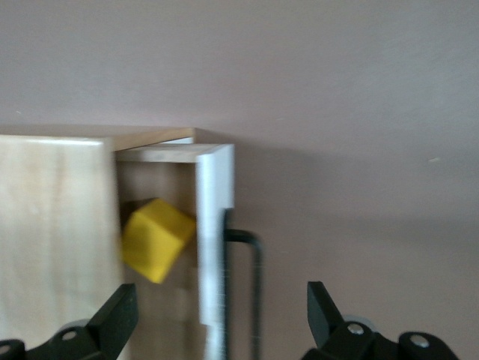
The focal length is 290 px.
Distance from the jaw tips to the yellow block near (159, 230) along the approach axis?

Around 4 in to go.

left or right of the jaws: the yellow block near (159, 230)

Left, no doubt.

